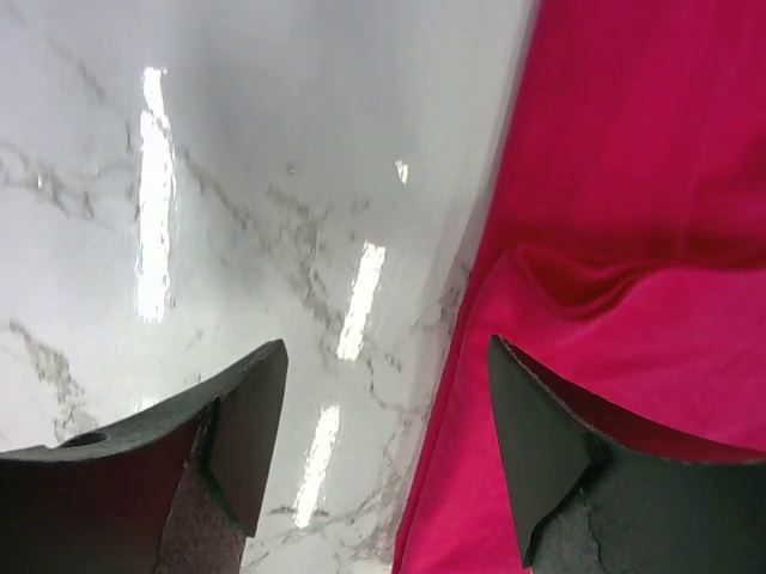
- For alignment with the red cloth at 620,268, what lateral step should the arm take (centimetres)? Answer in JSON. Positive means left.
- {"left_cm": -9.4}
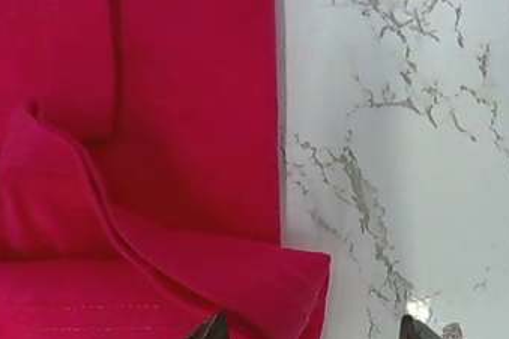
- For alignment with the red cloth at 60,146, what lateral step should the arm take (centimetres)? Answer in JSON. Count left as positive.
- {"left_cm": 7.4}
